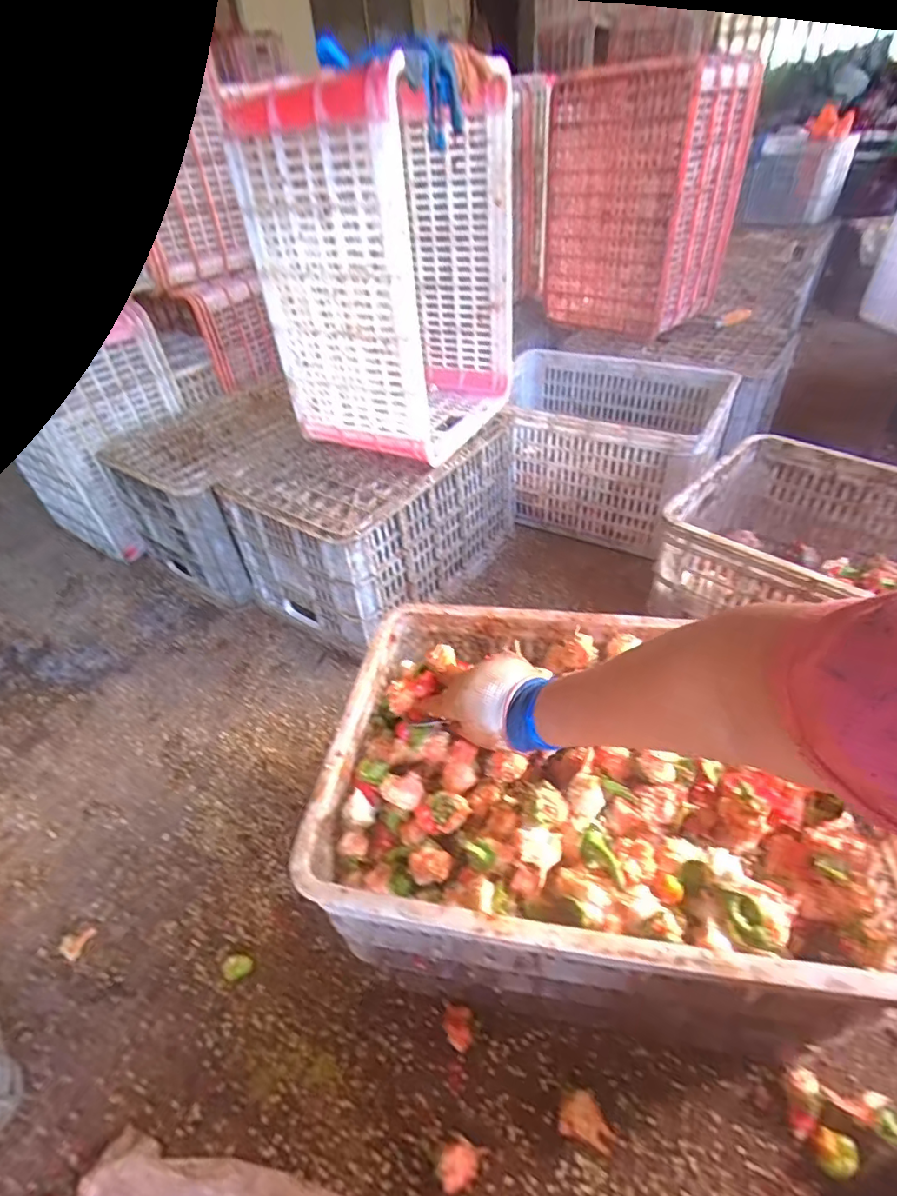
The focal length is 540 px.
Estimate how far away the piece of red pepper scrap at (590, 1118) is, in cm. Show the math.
Edge pixels: (568, 1092), (607, 1156)
Actual span ≈ 7.2 cm
Apparent span = √((607 - 568)² + (1156 - 1092)²) = 75 px
Distance from the camera = focal length · actual span / apparent span = 540 · 7.2 / 75 = 51.8 cm
